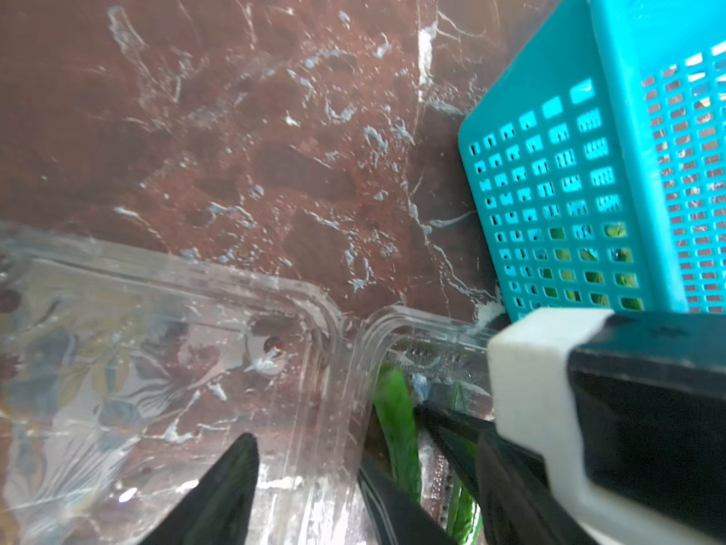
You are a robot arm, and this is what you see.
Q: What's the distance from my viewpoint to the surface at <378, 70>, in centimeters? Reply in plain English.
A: Its depth is about 17.8 centimeters.
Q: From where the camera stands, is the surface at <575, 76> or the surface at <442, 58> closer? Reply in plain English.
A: The surface at <575, 76> is nearer.
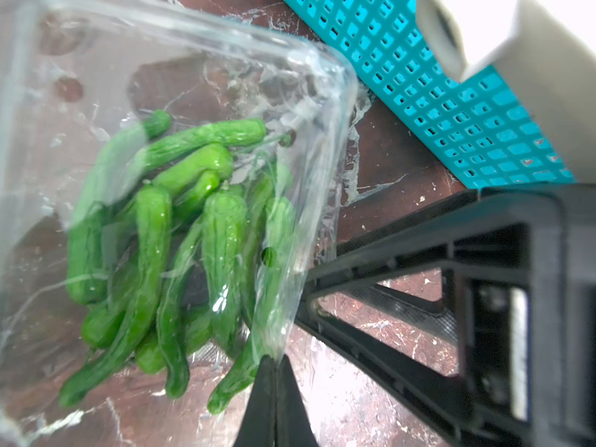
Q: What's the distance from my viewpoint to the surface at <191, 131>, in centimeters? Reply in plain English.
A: Its depth is about 13.3 centimeters.
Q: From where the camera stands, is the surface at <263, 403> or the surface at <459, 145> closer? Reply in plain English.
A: The surface at <263, 403> is nearer.
